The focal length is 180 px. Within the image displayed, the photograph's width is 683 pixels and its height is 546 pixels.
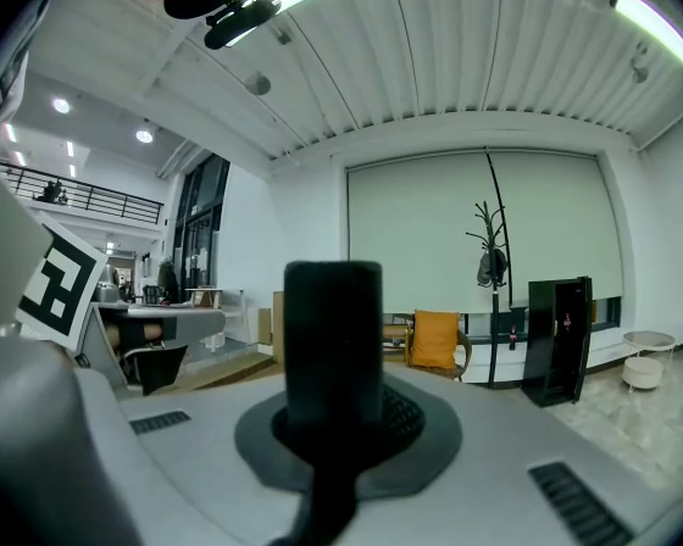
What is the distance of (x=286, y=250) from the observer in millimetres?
2347

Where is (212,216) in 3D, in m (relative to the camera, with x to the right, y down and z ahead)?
(-2.981, -1.270, 3.669)

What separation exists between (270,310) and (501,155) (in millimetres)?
3485

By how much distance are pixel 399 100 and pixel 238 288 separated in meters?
3.263

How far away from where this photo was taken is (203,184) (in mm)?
4246

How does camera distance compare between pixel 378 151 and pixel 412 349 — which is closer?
pixel 412 349

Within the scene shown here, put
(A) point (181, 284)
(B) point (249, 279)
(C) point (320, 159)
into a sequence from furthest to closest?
1. (A) point (181, 284)
2. (B) point (249, 279)
3. (C) point (320, 159)

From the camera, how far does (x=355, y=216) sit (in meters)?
2.155

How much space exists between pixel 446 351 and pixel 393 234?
128.8 cm

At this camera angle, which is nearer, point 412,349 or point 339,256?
point 412,349

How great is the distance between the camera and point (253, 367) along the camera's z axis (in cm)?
183.3

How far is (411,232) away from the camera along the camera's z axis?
1.869 meters

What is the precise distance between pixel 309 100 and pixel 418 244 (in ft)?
6.309

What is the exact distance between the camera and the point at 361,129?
6.067ft

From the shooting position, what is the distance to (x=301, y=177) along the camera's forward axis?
2.331 metres

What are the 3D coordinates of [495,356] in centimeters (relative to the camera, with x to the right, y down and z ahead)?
(124.9, 70.6, 115.5)

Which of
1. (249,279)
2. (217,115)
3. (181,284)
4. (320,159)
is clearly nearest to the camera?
(217,115)

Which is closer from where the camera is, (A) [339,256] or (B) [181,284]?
(A) [339,256]

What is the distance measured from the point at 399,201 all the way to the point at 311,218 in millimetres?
1080

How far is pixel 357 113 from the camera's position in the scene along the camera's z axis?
5.394ft

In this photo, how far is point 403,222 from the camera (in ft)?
6.280

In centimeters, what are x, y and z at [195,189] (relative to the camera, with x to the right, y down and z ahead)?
(-444.8, -245.8, 445.9)

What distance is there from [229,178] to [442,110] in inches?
145.58
